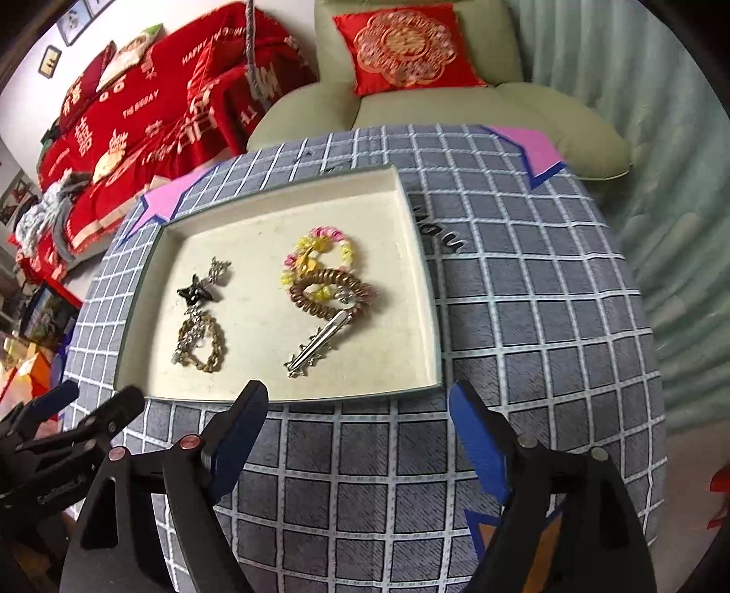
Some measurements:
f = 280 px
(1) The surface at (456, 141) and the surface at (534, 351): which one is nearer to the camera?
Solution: The surface at (534, 351)
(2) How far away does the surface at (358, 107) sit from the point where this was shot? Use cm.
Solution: ~62.0 centimeters
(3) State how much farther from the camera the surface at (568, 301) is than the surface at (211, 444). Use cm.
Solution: ~12.2 centimeters
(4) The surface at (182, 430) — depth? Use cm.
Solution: ~19.6 centimeters
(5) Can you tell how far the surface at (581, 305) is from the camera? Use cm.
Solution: ~18.8 centimeters
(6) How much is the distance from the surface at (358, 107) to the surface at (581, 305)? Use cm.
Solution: ~72.7 centimeters
